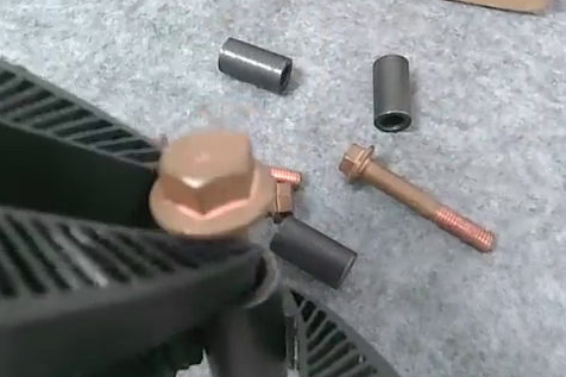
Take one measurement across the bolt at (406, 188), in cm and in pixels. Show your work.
Physical span ≈ 7.4 cm
Edges: (345, 155), (495, 236)
Apparent span = √((495 - 345)² + (236 - 155)²) = 170 px
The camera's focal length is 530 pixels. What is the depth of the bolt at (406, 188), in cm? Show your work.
Depth = focal length · physical span / apparent span = 530 · 7.4 / 170 = 23.1 cm
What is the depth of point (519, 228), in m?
0.24
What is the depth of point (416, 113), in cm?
26.7
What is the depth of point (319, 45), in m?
0.29
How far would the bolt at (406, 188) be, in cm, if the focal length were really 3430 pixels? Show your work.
Depth = focal length · physical span / apparent span = 3430 · 7.4 / 170 = 149.3 cm
